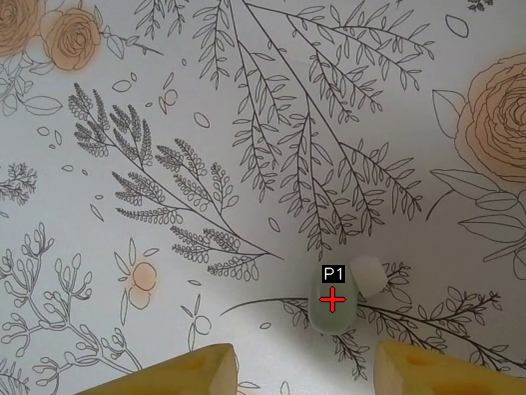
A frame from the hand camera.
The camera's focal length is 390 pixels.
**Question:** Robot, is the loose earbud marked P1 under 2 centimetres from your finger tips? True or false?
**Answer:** false

